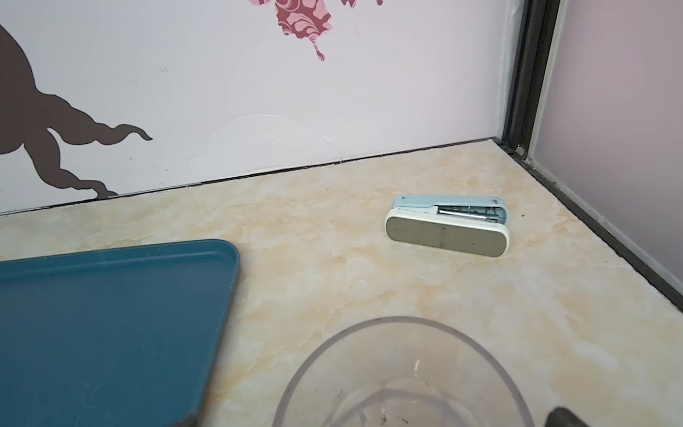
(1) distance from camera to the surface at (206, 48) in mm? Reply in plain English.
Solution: The surface at (206, 48) has a depth from the camera of 433 mm.
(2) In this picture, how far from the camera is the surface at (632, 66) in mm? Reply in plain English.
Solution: The distance between the lens and the surface at (632, 66) is 321 mm.
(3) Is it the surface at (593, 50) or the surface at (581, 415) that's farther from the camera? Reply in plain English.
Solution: Of the surface at (593, 50) and the surface at (581, 415), the one farther from the camera is the surface at (593, 50).
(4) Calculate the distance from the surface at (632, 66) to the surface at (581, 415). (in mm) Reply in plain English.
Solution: The straight-line distance between the surface at (632, 66) and the surface at (581, 415) is 312 mm.
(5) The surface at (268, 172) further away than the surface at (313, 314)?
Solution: yes
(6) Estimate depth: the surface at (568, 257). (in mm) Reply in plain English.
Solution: Measured from the camera, the surface at (568, 257) is 286 mm away.
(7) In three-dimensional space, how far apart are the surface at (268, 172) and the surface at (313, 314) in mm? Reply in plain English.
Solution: In the real scene, the surface at (268, 172) and the surface at (313, 314) are separated by 271 mm, point to point.
